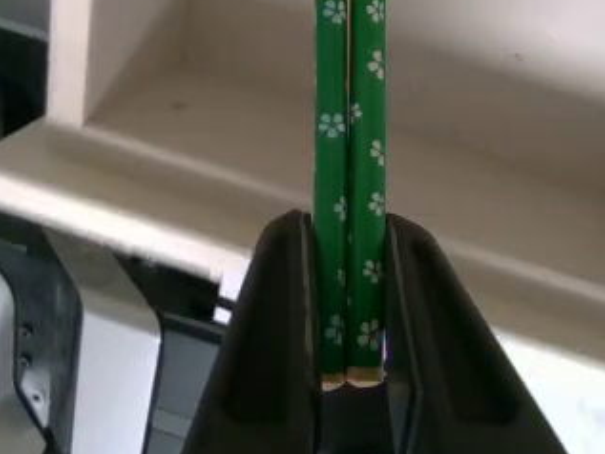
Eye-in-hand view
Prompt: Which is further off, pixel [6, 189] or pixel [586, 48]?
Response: Pixel [586, 48]

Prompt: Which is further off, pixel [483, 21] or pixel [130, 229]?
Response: Pixel [483, 21]

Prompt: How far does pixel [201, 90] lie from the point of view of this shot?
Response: 37.7 cm

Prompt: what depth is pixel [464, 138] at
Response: 39.5 cm

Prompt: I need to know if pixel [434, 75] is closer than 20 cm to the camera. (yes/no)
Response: No

